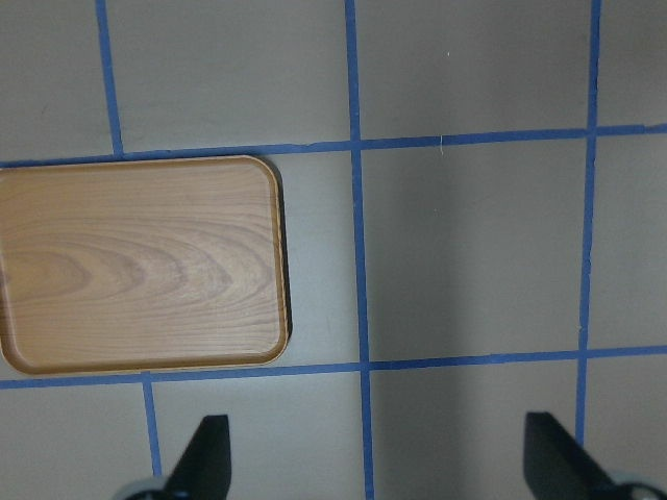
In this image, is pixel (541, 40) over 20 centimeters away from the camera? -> Yes.
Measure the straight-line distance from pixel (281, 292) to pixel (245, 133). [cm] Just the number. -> 17.0
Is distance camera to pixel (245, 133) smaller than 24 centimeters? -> No.
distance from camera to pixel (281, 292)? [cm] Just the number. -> 51.9
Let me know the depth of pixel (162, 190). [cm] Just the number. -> 50.0
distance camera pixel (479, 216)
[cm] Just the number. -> 50.7
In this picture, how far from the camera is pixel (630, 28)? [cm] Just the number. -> 47.7
